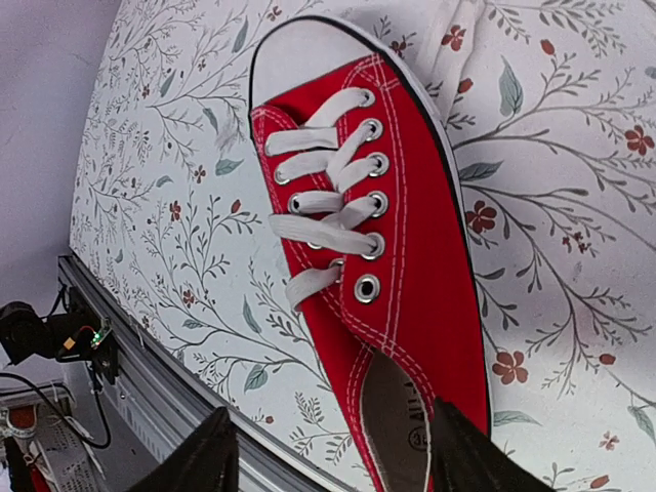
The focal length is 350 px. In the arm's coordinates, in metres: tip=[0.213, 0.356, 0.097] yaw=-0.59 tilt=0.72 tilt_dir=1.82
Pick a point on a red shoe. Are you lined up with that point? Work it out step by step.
Red shoe: pixel (350, 137)
Where the gripper would land, going straight down: (378, 389)
Error right in the image ≈ -0.019 m
Error up in the image ≈ 0.099 m
Image right, in the arm's axes = (cos(yaw), sin(yaw)) = (cos(-0.59), sin(-0.59)) = (0.831, -0.556)
Image up, in the arm's axes = (-sin(yaw), cos(yaw)) = (0.556, 0.831)
Move = error right · image right + error up · image up = -0.019 · (0.831, -0.556) + 0.099 · (0.556, 0.831) = (0.039, 0.093) m
Target = tip + move = (0.213, 0.356) + (0.039, 0.093) = (0.252, 0.449) m
Length of the move = √(0.039² + 0.093²) = 0.101 m
Lined up (within 0.02 m)? 0.101 ≥ 0.02, so no
